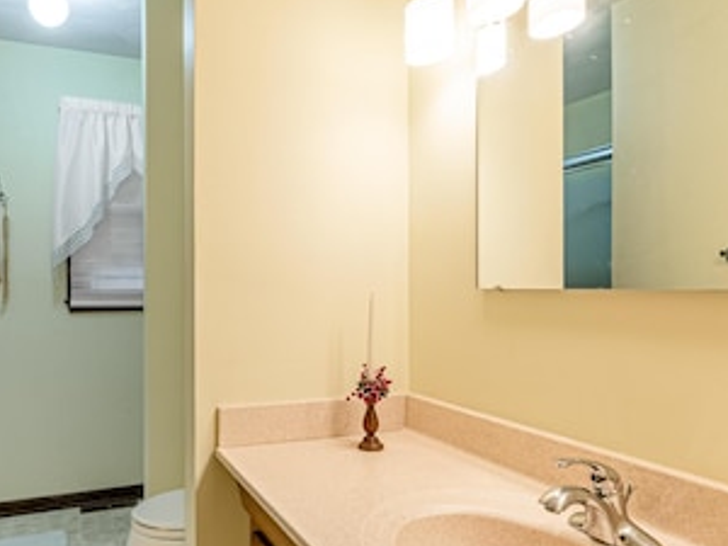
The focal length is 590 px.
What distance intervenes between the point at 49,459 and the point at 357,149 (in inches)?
100

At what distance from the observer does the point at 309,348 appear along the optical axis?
155cm

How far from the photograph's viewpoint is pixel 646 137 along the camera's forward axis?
1.11 meters

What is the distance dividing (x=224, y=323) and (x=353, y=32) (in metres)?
0.87

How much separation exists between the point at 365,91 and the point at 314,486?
1076mm

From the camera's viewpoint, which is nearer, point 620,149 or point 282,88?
point 620,149

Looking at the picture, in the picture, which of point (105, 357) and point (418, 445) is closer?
point (418, 445)

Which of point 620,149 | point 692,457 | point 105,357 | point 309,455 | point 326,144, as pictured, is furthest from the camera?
point 105,357

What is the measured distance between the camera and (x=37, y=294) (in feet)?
10.0

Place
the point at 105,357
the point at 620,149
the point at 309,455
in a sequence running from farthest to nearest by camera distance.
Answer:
the point at 105,357 → the point at 309,455 → the point at 620,149

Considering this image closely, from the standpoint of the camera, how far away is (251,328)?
148 centimetres

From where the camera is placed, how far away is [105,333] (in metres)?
3.19

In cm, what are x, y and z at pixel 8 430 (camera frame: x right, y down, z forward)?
(-190, 85, 291)

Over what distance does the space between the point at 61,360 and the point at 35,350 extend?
14 cm

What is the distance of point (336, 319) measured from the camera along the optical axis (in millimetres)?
1594

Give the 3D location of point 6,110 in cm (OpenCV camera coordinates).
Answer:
(-189, -84, 305)

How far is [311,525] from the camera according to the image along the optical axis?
944 millimetres

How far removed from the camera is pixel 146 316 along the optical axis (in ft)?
7.37

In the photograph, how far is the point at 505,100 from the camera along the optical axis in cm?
142

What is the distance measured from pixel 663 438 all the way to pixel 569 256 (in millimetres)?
397

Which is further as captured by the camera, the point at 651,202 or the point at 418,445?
the point at 418,445

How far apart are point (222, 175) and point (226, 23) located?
38 cm

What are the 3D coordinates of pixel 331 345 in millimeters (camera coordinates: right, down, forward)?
(-97, 207, 1579)
